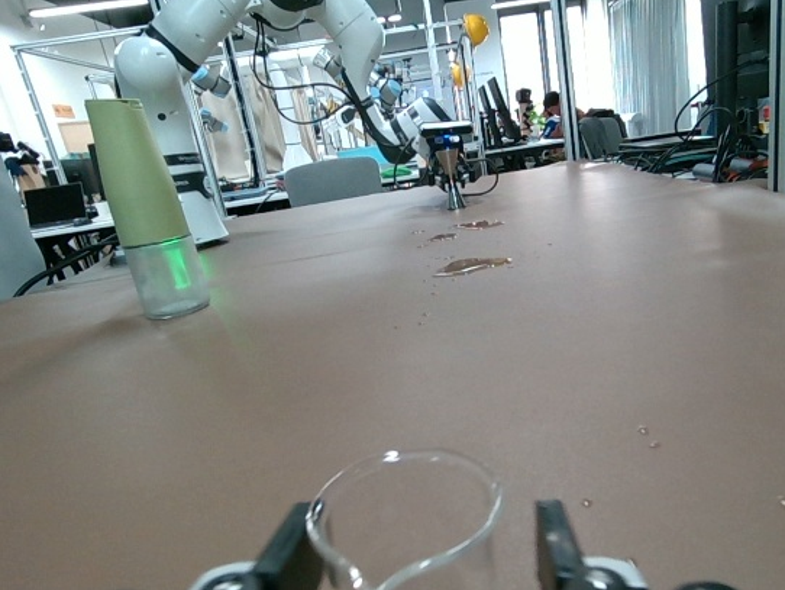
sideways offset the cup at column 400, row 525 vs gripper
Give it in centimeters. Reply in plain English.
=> To line the gripper up with the cup at column 400, row 525, it needs to move 0.8 cm to the left.
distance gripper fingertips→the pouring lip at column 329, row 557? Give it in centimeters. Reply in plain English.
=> From the fingertips, the distance to the pouring lip comes to 3.4 cm.
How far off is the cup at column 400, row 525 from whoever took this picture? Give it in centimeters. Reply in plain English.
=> The cup at column 400, row 525 appears at a camera distance of 15.7 cm.
